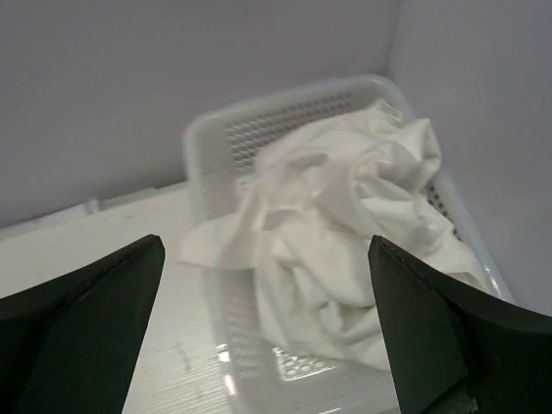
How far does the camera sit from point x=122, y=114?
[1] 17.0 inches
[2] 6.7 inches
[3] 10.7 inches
[1] 17.0 inches

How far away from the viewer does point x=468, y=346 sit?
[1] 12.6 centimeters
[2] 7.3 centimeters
[2] 7.3 centimeters

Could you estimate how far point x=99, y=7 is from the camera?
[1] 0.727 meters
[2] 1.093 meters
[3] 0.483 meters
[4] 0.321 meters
[4] 0.321 meters

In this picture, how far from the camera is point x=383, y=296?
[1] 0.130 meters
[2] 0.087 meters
[1] 0.130 meters

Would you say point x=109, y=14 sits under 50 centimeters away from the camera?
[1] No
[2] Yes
[2] Yes

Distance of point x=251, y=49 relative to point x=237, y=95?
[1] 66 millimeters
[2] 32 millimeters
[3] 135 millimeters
[1] 66 millimeters

